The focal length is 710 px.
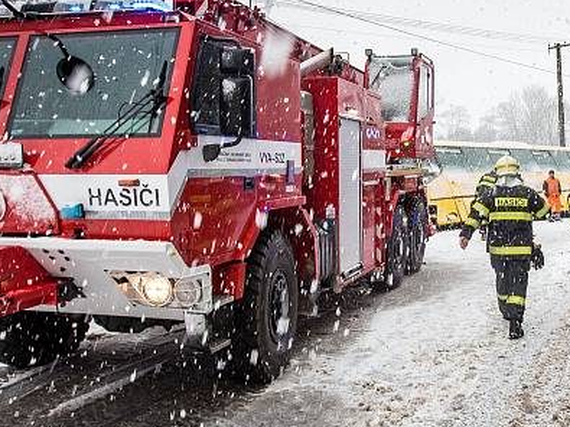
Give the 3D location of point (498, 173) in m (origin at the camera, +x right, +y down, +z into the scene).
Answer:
(2.20, -0.41, 7.19)

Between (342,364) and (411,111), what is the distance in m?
6.34

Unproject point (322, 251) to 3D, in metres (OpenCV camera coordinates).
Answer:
(0.38, 0.38, 6.95)

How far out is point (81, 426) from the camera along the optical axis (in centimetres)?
483

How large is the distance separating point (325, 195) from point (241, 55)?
254 cm

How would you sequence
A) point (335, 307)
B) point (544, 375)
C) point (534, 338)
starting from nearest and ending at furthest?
point (544, 375) < point (534, 338) < point (335, 307)

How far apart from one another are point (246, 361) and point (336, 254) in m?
2.16

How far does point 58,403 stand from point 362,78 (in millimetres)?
5113

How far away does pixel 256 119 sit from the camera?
559cm

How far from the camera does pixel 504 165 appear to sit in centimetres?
717

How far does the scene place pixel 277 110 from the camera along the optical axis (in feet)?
19.9

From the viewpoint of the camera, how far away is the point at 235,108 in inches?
202

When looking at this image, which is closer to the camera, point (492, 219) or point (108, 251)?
point (108, 251)

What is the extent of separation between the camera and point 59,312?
5.02 meters

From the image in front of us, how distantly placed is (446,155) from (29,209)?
17.8m

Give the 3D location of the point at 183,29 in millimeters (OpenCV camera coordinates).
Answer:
(-635, -1180, 4822)

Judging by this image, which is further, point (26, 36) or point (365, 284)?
point (365, 284)

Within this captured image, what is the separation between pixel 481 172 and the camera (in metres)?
22.2

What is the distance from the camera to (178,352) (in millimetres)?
6598

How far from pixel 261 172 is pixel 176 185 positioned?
127cm

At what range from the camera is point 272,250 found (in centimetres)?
579

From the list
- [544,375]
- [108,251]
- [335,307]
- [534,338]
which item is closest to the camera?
[108,251]

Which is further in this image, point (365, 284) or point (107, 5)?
point (365, 284)
